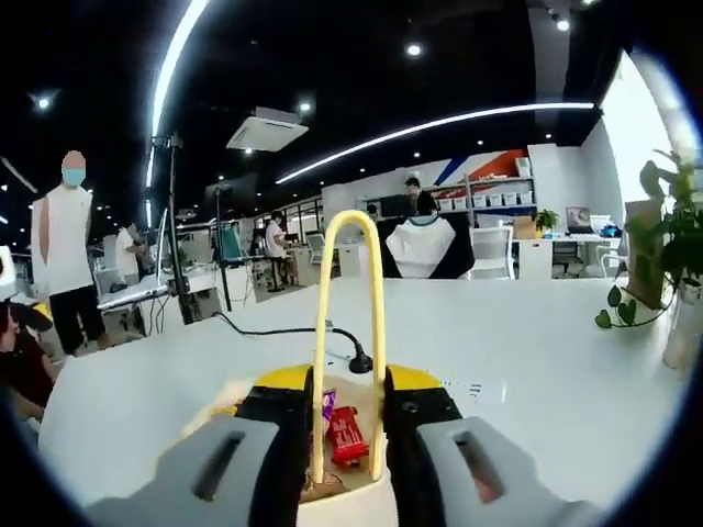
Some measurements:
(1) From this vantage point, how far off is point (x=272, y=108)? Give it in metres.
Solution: 2.609m
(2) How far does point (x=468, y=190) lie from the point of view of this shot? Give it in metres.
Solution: 3.910m
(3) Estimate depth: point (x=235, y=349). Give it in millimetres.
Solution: 407mm
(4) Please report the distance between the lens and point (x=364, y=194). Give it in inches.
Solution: 226.1in
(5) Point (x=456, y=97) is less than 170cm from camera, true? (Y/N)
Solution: N
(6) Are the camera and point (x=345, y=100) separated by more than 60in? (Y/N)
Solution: Y
